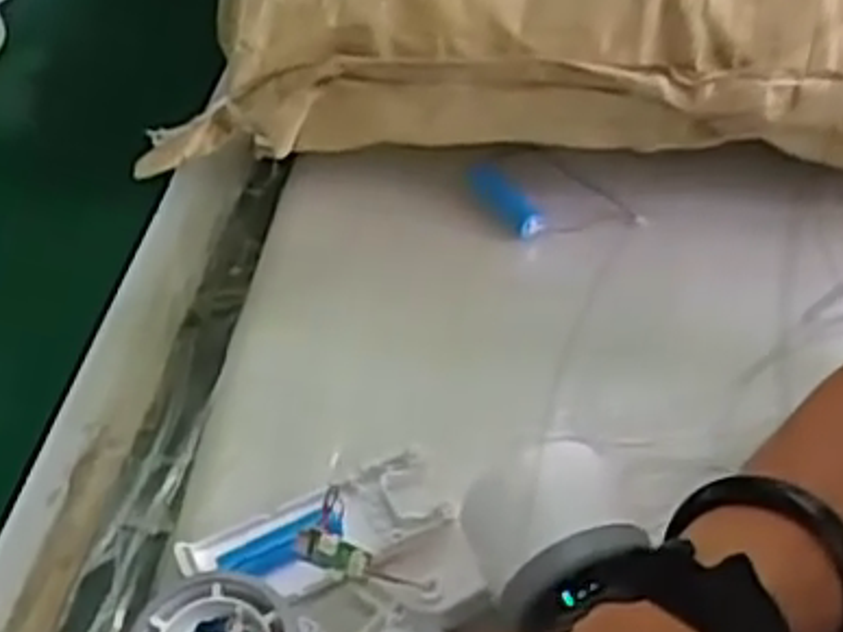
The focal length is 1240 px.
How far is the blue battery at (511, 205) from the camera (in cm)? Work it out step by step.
Endpoints: (472, 166), (539, 234)
Physical size ≈ 4.6 cm
Size in the image = sqrt((539 - 472)^2 + (234 - 166)^2) = 95 px
Depth = focal length * physical size / size in the image = 1240 * 4.6 / 95 = 60.0 cm
